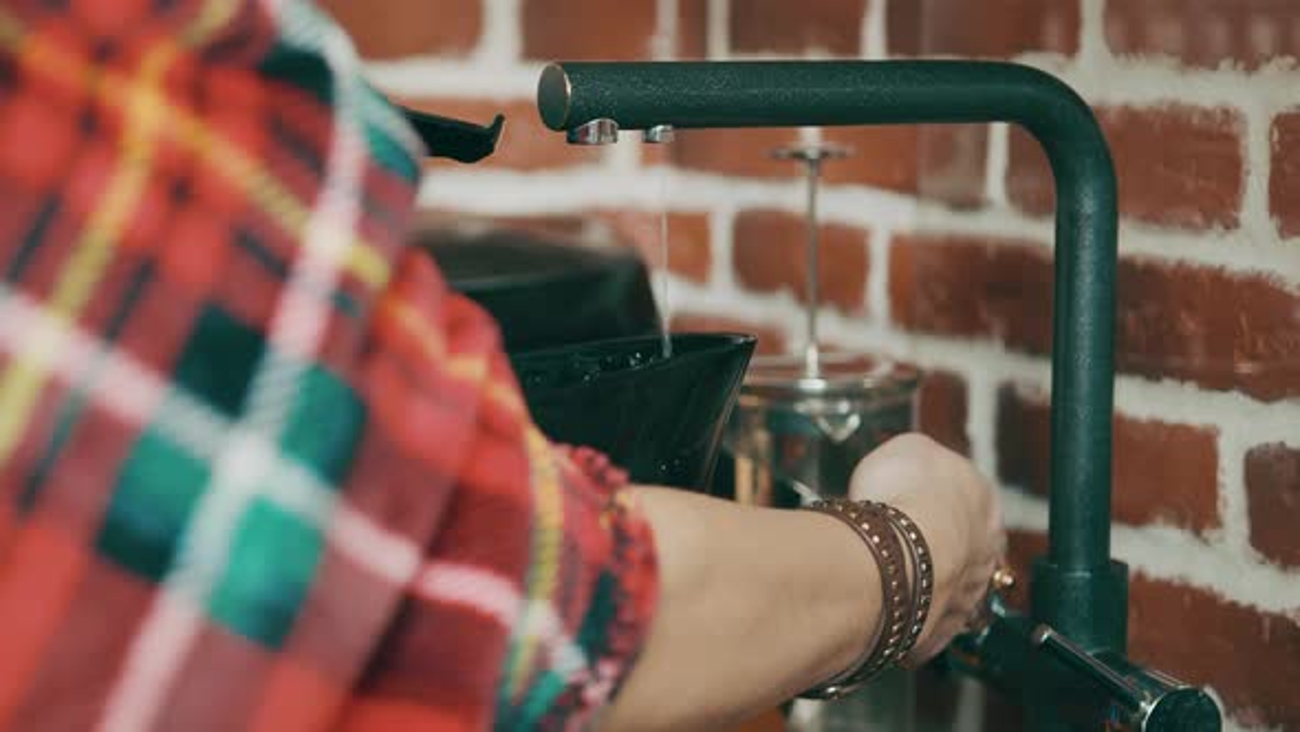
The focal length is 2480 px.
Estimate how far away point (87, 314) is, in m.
0.829
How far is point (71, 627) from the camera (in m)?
0.822
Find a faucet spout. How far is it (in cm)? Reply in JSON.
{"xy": [1080, 248], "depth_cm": 114.0}
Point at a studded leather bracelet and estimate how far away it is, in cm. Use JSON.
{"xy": [895, 587], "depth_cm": 103.5}
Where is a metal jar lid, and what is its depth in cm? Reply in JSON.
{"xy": [827, 380], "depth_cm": 132.5}
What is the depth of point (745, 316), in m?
1.767
